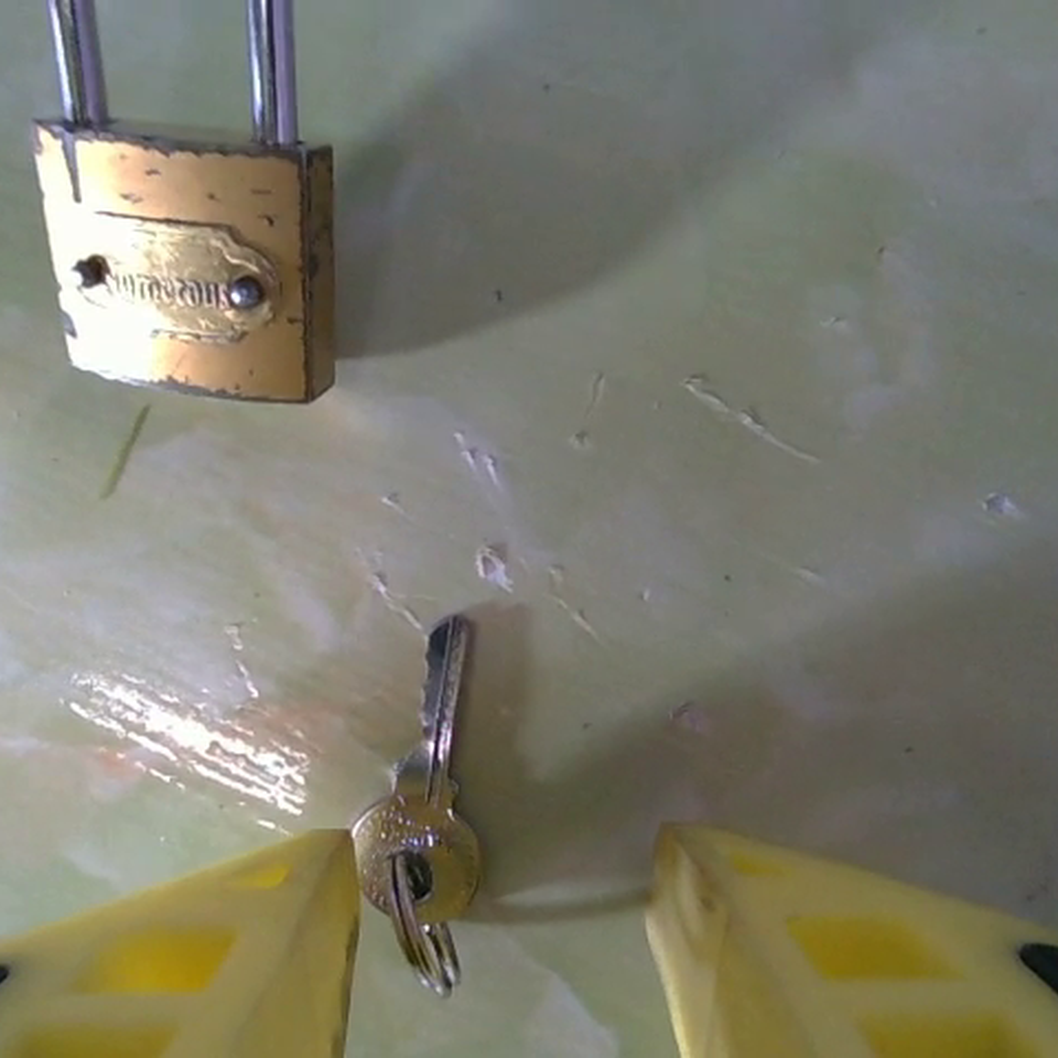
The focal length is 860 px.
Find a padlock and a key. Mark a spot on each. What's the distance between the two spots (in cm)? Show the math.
Padlock: pixel (190, 265), depth ≈ 8.6 cm
Key: pixel (426, 783), depth ≈ 9.6 cm
Offset across the image ≈ 5.9 cm
Depth offset = 9.6 - 8.6 = 1.0 cm
Straight-line distance = √(offset across the image² + depth offset²) = √(5.9² + 1.0²) = 6.0 cm
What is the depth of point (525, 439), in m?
0.10
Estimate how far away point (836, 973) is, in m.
0.07
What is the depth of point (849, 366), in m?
0.09
